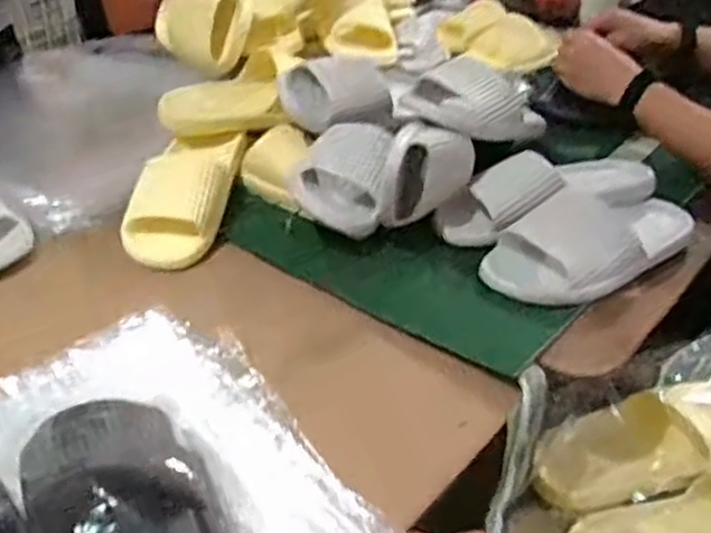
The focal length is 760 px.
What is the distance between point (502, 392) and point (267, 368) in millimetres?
210

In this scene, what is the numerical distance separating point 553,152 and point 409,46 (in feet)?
0.941

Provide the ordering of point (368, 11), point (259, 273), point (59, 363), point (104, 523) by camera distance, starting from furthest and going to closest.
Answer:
point (368, 11)
point (259, 273)
point (59, 363)
point (104, 523)

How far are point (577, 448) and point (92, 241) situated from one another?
568 mm

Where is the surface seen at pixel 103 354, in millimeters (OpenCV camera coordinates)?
(-212, 74, 637)

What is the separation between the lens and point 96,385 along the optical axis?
1.997ft

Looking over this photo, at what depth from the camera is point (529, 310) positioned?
2.494 ft

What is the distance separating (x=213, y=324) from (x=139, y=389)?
0.468ft

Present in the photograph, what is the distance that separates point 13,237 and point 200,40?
1.351ft

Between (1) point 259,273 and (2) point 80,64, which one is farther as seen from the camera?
(2) point 80,64

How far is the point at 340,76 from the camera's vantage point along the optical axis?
3.073 ft

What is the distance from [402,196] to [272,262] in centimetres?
15.7

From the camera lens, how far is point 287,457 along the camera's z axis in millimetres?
582

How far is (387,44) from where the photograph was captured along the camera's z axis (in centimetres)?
108.6

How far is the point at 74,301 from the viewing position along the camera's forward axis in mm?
769

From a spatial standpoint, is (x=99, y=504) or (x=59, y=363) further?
(x=59, y=363)

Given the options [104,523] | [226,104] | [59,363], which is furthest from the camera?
[226,104]

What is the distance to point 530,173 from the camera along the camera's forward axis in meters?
0.851

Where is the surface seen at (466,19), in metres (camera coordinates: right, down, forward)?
(0.202, -0.450, 1.397)

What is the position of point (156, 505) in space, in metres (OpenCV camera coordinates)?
(-0.118, 0.142, 0.449)

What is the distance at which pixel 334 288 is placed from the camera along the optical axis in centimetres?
81.5

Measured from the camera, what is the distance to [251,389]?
62.7 cm

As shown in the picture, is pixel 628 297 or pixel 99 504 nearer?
pixel 99 504
